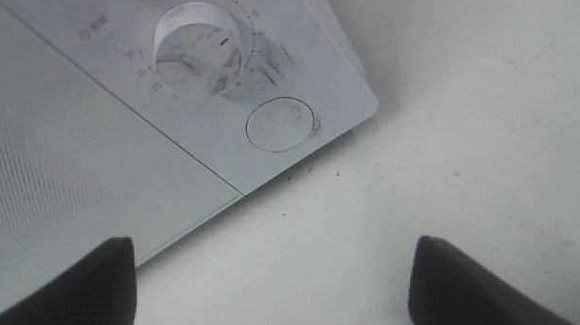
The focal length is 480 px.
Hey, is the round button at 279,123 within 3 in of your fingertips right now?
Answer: no
